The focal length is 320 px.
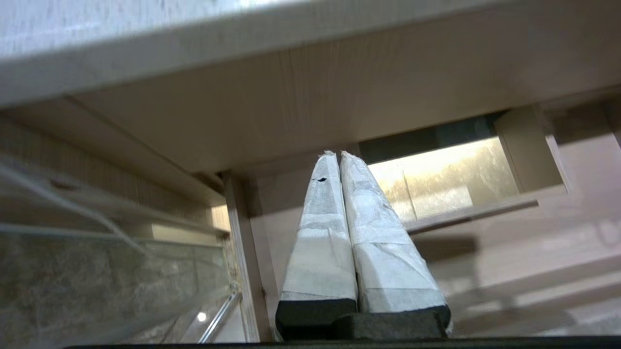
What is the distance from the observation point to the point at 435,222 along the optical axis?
599 millimetres

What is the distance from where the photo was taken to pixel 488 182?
77.1 centimetres

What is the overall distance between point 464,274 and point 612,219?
37.0 centimetres

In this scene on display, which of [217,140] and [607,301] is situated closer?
[217,140]

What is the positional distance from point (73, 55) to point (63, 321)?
274 millimetres

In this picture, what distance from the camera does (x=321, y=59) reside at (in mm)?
272

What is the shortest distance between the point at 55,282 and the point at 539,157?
0.83 m

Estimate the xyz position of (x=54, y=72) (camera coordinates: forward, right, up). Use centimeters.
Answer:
(19.3, -15.8, 6.9)

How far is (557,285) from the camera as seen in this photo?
58.2 centimetres

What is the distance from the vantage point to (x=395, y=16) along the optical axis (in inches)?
8.39

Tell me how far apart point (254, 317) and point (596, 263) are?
0.73 meters

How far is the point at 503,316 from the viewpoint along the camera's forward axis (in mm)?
546

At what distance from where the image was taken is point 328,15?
19.8 cm

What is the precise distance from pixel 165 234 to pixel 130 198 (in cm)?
16.7

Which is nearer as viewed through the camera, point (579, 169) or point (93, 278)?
point (93, 278)

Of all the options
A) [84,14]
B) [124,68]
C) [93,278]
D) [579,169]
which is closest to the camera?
[84,14]

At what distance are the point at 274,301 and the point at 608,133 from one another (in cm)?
89.4

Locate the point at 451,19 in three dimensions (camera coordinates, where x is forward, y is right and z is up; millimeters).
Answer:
(251, 115, 133)

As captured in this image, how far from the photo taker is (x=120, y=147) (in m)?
0.36

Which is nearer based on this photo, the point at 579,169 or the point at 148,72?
the point at 148,72

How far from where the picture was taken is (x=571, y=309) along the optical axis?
511mm

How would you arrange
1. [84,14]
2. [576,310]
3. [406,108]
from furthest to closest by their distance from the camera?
[576,310] > [406,108] > [84,14]

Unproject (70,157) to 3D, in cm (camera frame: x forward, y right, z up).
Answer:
(32.8, -25.2, 2.7)
